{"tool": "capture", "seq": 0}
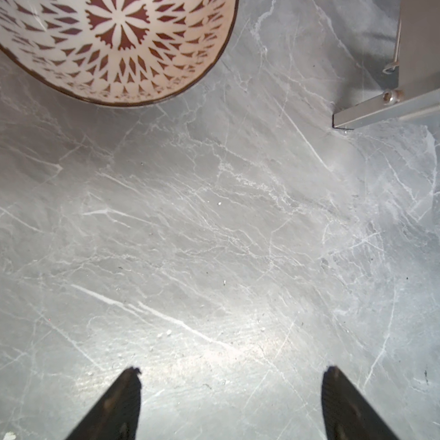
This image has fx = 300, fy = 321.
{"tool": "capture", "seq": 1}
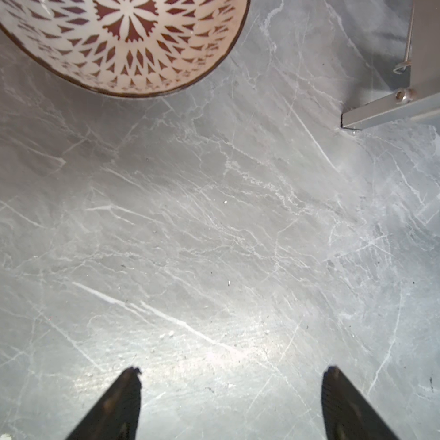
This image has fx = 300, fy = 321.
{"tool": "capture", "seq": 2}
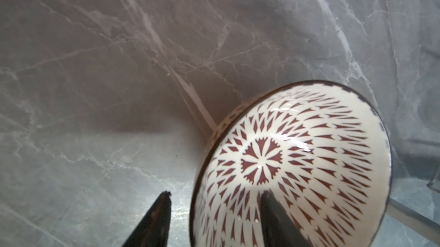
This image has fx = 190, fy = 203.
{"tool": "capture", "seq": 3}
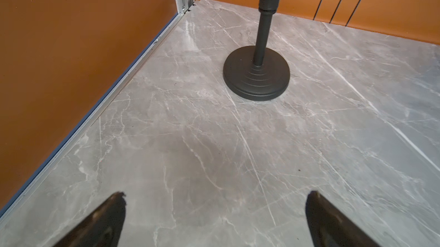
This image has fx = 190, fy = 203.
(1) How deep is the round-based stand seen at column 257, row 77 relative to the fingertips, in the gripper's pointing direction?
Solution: That'd be 21.6 centimetres.
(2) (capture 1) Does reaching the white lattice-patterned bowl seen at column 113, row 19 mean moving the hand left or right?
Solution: I'm going with left.
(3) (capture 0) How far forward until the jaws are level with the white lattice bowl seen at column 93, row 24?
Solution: About 12.8 centimetres.
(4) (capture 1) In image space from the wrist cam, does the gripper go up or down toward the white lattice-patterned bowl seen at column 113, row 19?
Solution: Up from the camera's view.
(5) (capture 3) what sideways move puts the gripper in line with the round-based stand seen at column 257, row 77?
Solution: 6.3 centimetres right to line up with the round-based stand seen at column 257, row 77.
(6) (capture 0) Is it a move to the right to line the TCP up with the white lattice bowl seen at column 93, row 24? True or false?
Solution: false
